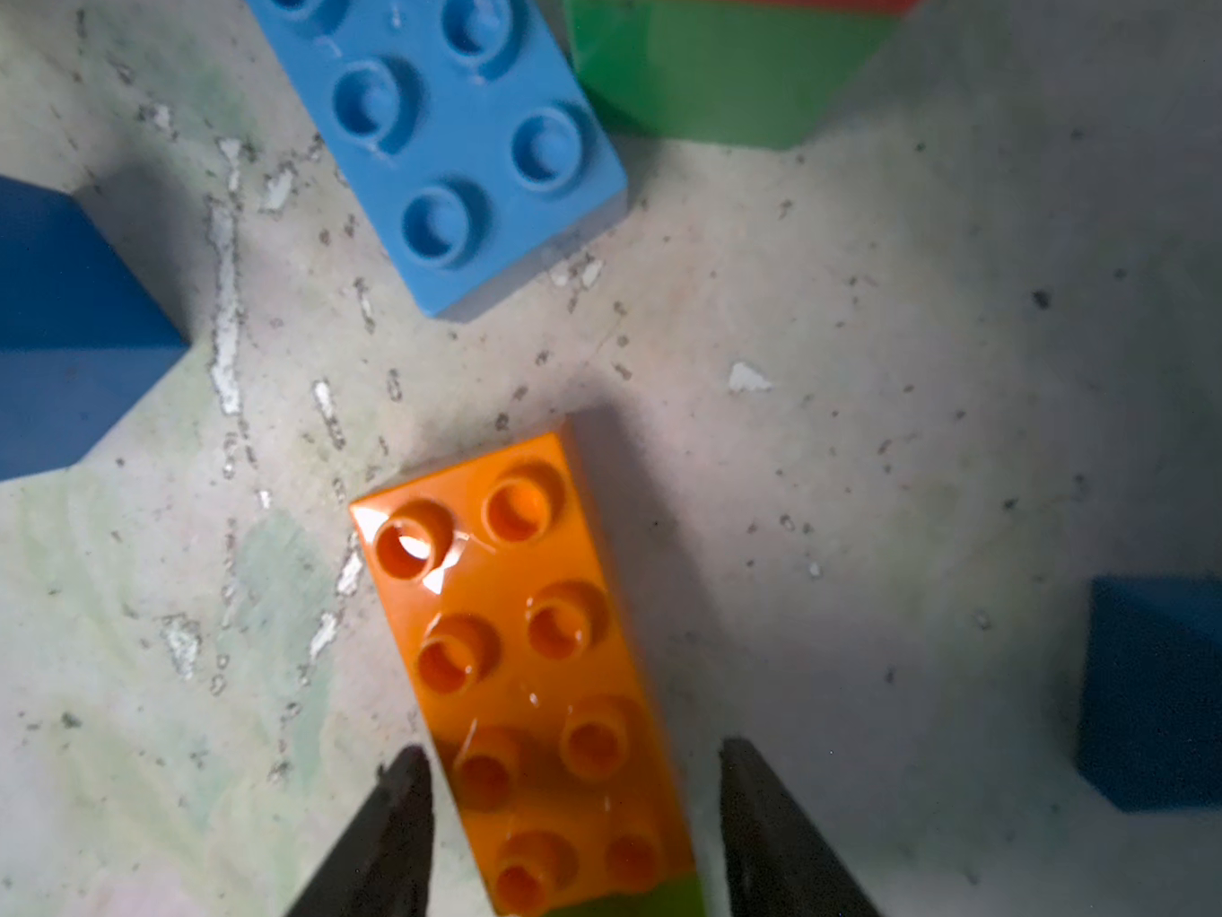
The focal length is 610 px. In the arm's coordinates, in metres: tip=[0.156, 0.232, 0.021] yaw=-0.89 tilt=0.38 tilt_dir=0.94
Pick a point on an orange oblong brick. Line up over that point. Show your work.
Orange oblong brick: pixel (523, 667)
Where the gripper would land: (565, 770)
Offset right in the image ≈ -0.005 m
Offset up in the image ≈ 0.019 m
Image right, in the arm's axes = (cos(yaw), sin(yaw)) = (cos(-0.89), sin(-0.89)) = (0.629, -0.777)
Image up, in the arm's axes = (-sin(yaw), cos(yaw)) = (0.777, 0.629)
Move = offset right × image right + offset up × image up = -0.005 × (0.629, -0.777) + 0.019 × (0.777, 0.629) = (0.012, 0.016) m
Goal = tip + move = (0.156, 0.232) + (0.012, 0.016) = (0.168, 0.248) m
Length of the move = √(0.012² + 0.016²) = 0.02000 m
Lined up already (within 0.02 m)? 0.02000 ≥ 0.02, so no
